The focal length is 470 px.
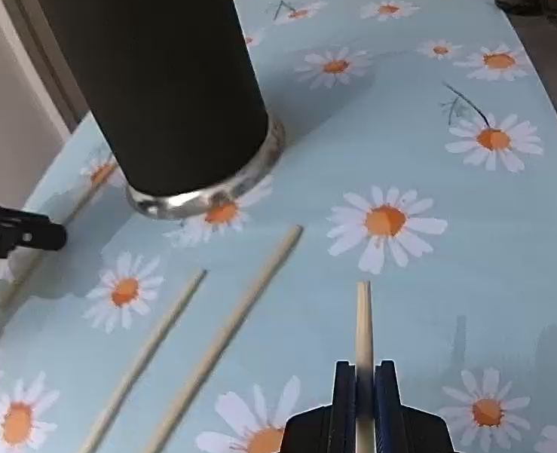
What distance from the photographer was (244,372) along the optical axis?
209 millimetres

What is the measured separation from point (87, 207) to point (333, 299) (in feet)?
0.693

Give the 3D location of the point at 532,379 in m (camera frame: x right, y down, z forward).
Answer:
(0.106, 0.064, 0.167)

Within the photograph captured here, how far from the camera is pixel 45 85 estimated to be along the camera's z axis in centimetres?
155.5

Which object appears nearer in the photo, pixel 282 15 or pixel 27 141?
pixel 282 15

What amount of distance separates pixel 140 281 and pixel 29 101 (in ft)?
5.391

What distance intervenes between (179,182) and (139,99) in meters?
0.063

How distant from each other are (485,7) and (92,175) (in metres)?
0.409

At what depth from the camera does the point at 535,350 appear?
0.175 m

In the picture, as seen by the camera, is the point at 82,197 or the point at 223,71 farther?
the point at 82,197

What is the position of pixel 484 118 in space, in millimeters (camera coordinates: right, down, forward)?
(137, -76, 288)

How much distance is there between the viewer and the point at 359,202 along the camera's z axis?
0.862ft

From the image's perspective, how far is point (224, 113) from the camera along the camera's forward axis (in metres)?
0.267

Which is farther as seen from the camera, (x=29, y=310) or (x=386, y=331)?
(x=29, y=310)

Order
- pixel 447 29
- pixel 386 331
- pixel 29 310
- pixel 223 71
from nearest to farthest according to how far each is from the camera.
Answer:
1. pixel 386 331
2. pixel 223 71
3. pixel 29 310
4. pixel 447 29

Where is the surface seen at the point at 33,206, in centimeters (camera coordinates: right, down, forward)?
(-21.3, -2.1, 36.2)

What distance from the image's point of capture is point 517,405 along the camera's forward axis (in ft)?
0.531

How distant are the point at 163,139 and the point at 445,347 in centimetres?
18.8

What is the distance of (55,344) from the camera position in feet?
0.826

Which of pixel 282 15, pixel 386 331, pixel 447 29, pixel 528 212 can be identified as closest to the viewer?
pixel 386 331

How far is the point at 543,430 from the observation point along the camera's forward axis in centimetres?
15.1

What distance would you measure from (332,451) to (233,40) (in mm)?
231

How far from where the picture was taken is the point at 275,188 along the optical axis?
28.8cm
